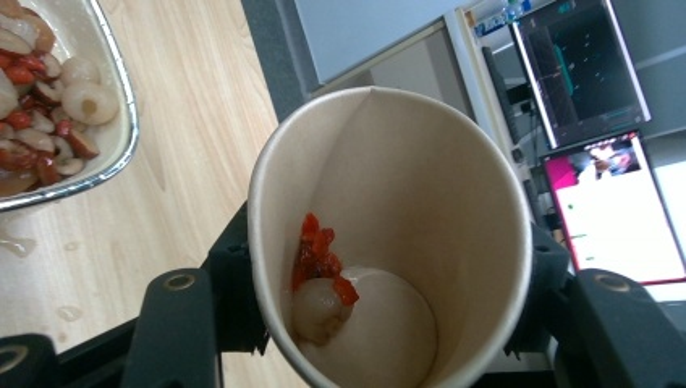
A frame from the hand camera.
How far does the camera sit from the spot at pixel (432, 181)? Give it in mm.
Close to 107 mm.
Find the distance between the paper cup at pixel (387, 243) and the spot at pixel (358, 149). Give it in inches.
~1.8 in
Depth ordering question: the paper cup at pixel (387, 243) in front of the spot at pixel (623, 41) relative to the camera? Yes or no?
Yes
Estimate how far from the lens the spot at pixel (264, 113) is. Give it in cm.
Roughly 45.9 cm.
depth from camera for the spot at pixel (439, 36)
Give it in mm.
I'd estimate 1334 mm.
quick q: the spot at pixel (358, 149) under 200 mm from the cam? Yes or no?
Yes
